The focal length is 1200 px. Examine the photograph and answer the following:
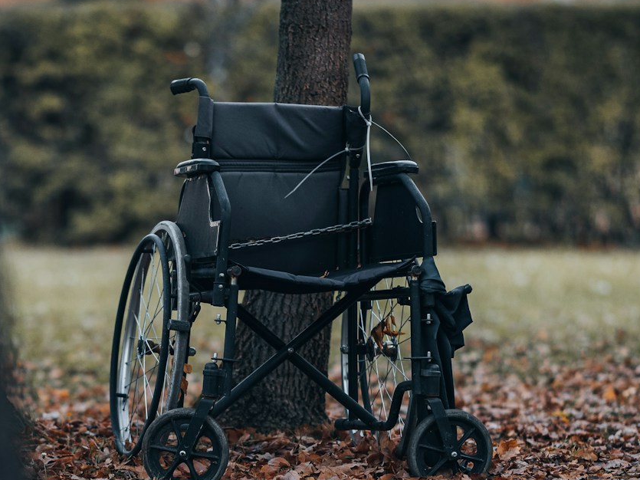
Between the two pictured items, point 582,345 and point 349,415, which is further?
point 582,345

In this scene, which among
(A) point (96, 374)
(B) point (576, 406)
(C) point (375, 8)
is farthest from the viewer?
(C) point (375, 8)

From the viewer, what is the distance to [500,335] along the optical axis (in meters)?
8.19

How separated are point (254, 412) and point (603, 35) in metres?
10.7

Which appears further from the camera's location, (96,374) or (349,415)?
(96,374)

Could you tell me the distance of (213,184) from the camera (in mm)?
4111

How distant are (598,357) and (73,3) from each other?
10917 millimetres

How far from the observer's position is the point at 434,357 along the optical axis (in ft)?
13.6

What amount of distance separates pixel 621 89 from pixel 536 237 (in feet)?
6.78

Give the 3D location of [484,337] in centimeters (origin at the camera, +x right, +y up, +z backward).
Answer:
(111, -66, -811)

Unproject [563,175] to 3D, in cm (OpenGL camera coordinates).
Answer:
(296, 79, -1474)

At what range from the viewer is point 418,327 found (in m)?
4.08

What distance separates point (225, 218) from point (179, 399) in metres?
0.66

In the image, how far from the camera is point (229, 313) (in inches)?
160

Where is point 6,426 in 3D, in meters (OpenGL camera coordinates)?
(-0.59, -0.35, -2.24)

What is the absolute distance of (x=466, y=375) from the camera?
6771 mm

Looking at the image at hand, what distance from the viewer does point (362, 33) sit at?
14645 mm

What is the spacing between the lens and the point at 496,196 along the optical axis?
14.9 meters

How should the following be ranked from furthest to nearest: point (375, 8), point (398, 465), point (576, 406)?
point (375, 8) > point (576, 406) > point (398, 465)

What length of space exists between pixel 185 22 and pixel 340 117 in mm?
10902

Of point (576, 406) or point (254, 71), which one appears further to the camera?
point (254, 71)

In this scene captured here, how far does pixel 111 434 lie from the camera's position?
5089mm

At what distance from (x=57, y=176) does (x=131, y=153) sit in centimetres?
108
